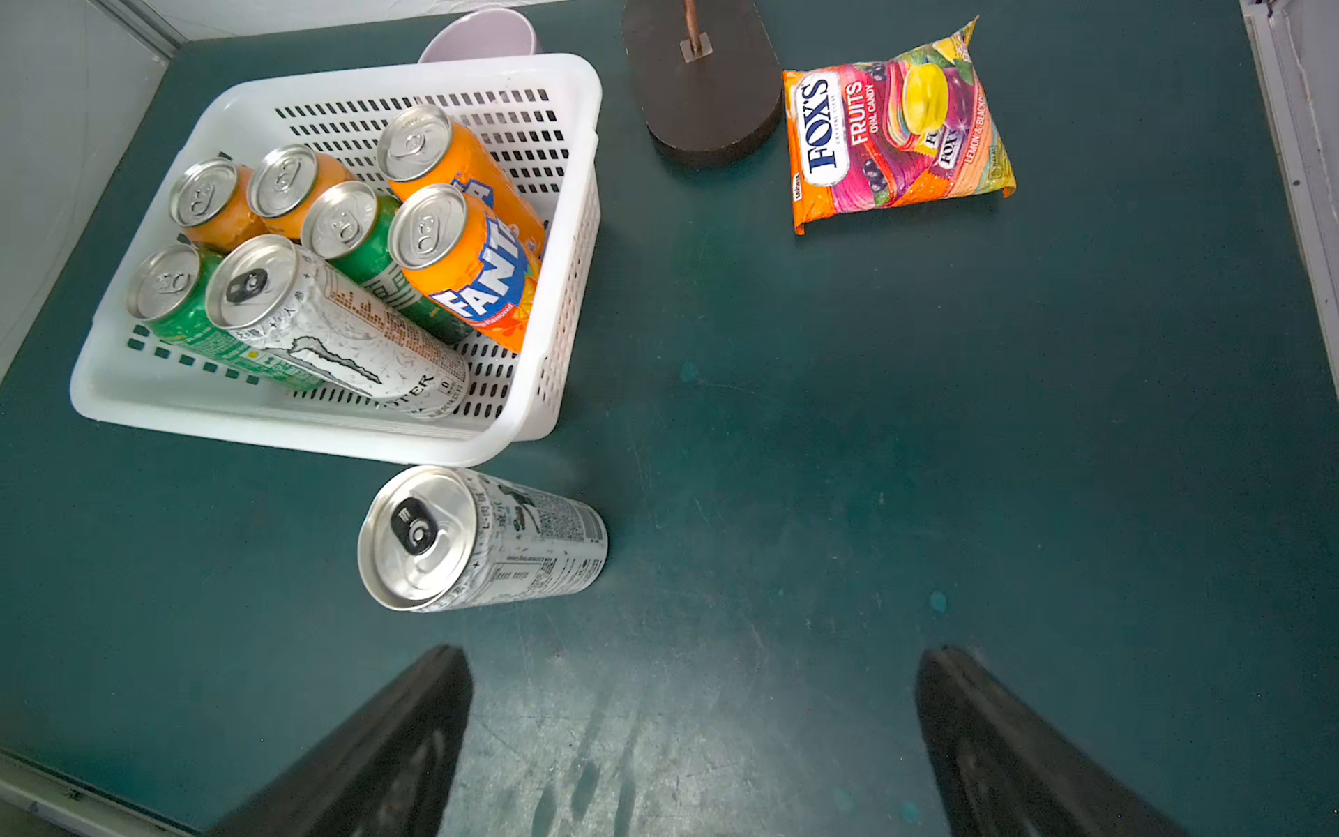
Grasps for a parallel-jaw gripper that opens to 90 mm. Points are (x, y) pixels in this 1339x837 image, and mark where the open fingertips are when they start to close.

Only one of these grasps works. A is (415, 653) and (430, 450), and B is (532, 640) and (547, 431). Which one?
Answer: A

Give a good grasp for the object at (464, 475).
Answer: [[447, 634], [485, 455]]

